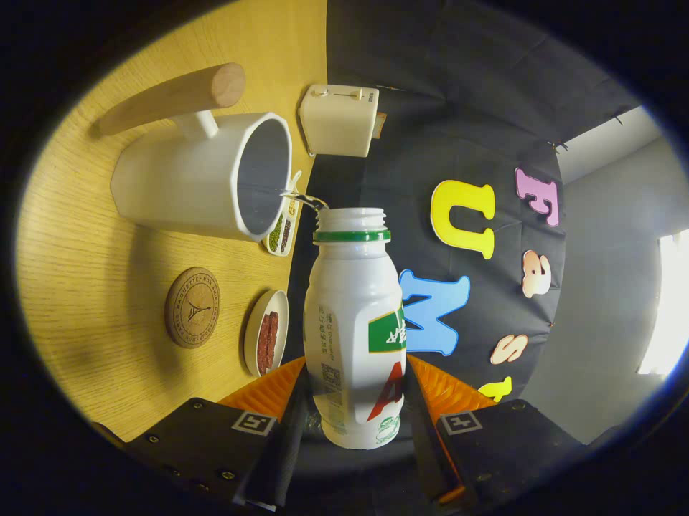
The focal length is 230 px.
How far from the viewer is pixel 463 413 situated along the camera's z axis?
62 millimetres

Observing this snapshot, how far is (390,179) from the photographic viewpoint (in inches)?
31.09

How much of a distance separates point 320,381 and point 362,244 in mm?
86

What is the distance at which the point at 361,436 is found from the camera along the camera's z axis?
4.06 inches

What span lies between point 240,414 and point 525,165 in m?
1.347

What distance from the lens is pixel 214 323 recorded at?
224mm

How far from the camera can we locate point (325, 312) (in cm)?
9.9

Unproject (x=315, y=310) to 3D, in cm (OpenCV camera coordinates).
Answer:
(-1.3, 2.7, 10.3)

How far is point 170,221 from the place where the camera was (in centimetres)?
9.4

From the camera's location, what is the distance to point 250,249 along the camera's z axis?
33.8 centimetres

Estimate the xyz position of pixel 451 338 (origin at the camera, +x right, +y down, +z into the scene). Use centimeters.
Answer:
(41.6, 36.1, 80.1)

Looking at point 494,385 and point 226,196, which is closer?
point 226,196

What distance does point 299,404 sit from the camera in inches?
3.57

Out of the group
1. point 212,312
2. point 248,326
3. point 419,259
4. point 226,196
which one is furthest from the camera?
point 419,259

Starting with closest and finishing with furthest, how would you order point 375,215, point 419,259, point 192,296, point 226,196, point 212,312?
point 226,196, point 375,215, point 192,296, point 212,312, point 419,259

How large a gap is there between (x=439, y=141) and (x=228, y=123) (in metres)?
0.970

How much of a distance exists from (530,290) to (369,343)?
1.105 m

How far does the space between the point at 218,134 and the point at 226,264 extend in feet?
0.724

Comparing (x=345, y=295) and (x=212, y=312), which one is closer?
(x=345, y=295)

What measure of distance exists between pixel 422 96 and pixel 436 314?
1101mm

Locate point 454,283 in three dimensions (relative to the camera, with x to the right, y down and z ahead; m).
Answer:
(0.407, 0.106, 0.801)

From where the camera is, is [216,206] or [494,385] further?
[494,385]

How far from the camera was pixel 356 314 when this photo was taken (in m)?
0.095
